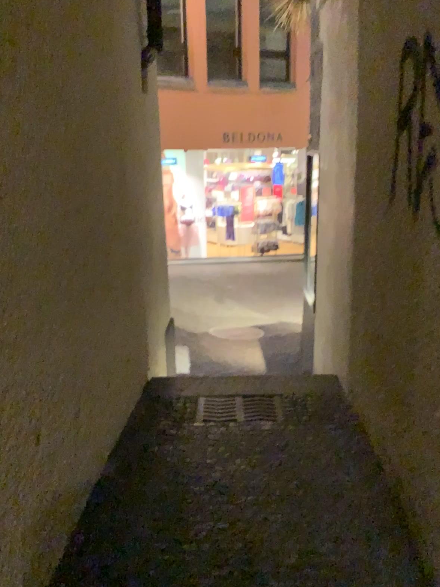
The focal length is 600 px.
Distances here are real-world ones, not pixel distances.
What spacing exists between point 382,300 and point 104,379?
137 centimetres

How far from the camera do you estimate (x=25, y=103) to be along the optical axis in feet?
6.35

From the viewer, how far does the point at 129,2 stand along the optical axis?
3.49 metres

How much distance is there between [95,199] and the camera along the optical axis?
9.23 ft

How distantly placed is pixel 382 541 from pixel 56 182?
182cm

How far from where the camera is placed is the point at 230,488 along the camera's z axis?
2680mm

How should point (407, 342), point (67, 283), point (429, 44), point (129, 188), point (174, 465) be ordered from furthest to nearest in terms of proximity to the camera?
point (129, 188)
point (174, 465)
point (67, 283)
point (407, 342)
point (429, 44)

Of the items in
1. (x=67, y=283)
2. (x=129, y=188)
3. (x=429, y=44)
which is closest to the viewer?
(x=429, y=44)

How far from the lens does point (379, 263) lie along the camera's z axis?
266cm

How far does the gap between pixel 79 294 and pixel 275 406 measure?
5.20 feet

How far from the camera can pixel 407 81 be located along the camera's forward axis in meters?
2.09

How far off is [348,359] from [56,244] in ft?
7.16

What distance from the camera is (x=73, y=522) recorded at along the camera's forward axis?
2.36 metres

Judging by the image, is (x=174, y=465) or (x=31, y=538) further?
(x=174, y=465)

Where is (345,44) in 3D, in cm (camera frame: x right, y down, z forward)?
(74, -147, 354)

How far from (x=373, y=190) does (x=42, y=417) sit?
1.75m

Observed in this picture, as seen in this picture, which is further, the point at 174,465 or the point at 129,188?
the point at 129,188

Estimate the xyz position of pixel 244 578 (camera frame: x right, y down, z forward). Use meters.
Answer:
(0.09, 1.00, 2.08)

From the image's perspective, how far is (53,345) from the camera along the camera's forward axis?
219cm

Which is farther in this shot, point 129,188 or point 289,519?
point 129,188

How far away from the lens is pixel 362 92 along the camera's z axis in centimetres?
284

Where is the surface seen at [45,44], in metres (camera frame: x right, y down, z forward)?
(-0.62, -0.88, 2.14)

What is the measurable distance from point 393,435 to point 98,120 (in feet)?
6.44
